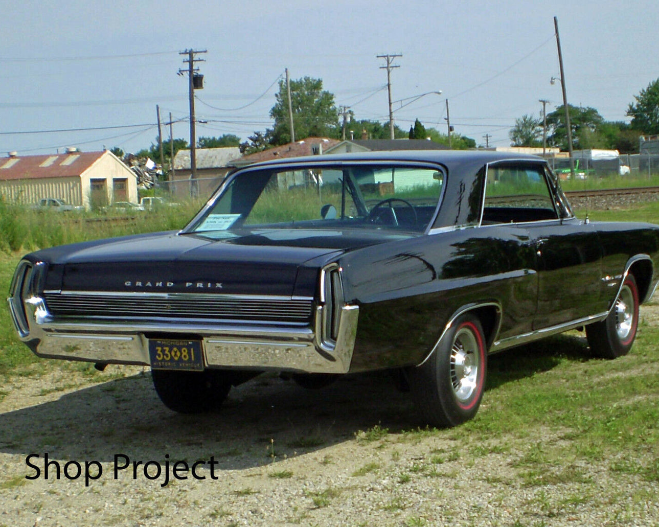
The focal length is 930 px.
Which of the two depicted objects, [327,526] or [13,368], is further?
[13,368]

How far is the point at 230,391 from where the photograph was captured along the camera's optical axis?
267 inches

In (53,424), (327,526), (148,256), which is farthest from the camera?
(53,424)

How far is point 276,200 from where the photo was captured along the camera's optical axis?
20.0 ft

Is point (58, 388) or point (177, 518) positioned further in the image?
point (58, 388)

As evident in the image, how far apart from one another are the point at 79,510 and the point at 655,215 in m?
23.7

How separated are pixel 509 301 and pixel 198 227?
203 centimetres

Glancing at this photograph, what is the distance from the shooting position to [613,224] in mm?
7011

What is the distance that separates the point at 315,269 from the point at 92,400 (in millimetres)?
2890

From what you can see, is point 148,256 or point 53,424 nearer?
point 148,256

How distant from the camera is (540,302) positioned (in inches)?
233

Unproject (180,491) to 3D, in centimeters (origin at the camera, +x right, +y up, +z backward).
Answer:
(-69, -107, -433)

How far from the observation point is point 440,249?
504 centimetres

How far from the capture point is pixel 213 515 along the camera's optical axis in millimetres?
3983

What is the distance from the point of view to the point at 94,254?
5.04 meters

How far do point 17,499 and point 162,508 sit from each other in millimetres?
732

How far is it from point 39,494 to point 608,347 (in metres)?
4.50

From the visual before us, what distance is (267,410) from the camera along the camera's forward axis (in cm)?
608

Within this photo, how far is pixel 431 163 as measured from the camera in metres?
5.73

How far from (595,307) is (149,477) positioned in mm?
3574

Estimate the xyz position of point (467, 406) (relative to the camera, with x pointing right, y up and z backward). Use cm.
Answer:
(79, -82, -533)

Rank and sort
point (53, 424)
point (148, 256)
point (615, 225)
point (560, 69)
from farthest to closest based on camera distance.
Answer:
point (560, 69), point (615, 225), point (53, 424), point (148, 256)

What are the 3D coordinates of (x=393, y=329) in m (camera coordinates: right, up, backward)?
(0.32, -0.33, -4.65)
